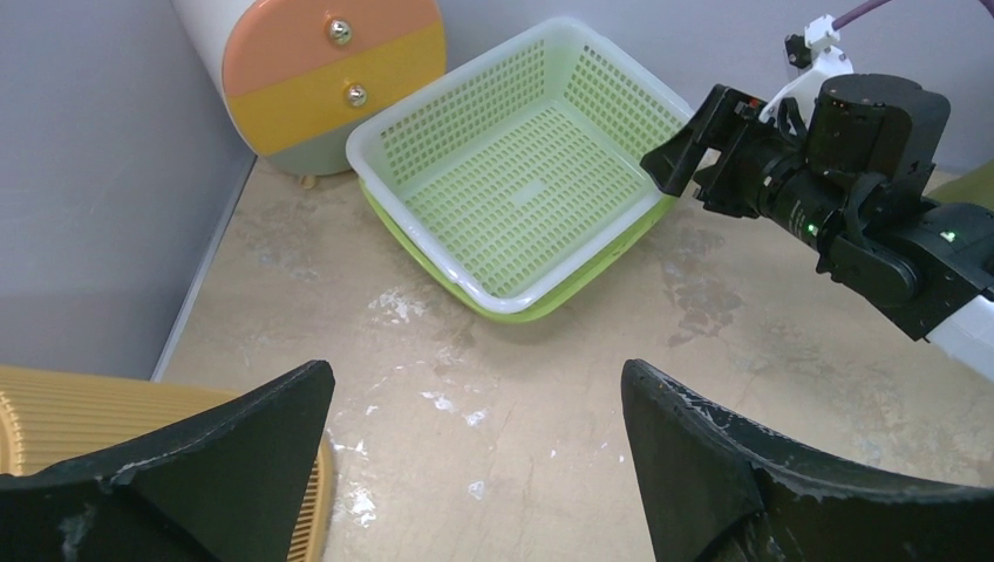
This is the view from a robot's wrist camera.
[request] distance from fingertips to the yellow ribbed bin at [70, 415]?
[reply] Roughly 21.0 cm.
